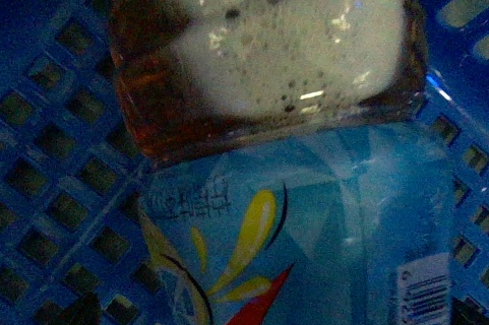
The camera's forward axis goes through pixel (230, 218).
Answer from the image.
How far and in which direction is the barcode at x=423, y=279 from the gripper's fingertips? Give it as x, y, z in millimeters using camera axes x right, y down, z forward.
[27, -11, -28]

